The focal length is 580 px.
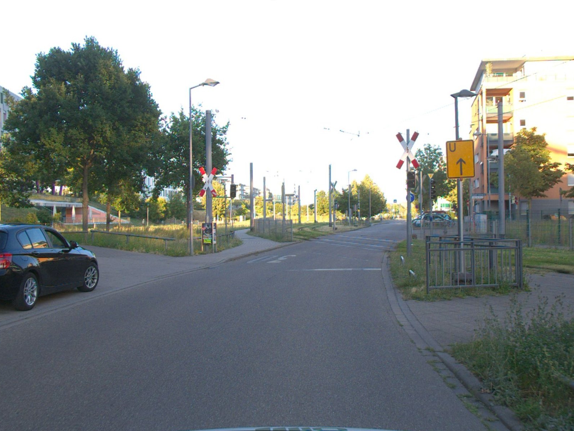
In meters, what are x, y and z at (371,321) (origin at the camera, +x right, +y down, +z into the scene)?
(1.30, 1.56, 9.02)

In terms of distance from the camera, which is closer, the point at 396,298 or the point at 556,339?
the point at 556,339

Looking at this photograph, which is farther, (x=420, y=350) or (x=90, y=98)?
(x=90, y=98)

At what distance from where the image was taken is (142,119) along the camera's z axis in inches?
1303

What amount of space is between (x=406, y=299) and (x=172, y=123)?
40.0m

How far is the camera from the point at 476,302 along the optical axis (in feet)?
34.9

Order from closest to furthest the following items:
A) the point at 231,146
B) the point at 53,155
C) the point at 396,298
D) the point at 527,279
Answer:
the point at 396,298 < the point at 527,279 < the point at 53,155 < the point at 231,146

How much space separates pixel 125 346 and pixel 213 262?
1482 cm

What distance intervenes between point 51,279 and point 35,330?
2.02 m

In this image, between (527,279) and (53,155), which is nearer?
(527,279)

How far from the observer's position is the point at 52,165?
31.6m

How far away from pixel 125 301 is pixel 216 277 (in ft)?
16.7

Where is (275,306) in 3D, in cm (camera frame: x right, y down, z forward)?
(-21, 158, 1050)

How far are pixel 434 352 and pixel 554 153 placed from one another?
61.7 metres

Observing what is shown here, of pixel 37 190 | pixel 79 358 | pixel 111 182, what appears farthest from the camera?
pixel 37 190

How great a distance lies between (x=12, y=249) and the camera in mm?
9253

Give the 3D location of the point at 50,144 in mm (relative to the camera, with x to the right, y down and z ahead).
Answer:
(-12062, -3424, 29139)

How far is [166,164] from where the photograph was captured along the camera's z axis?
46.6m

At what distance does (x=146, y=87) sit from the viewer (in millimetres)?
34489

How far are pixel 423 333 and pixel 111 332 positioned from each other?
4.44m

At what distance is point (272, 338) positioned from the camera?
7.79 metres

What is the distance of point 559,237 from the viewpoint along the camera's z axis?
93.4 ft

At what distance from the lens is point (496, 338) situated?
595 centimetres
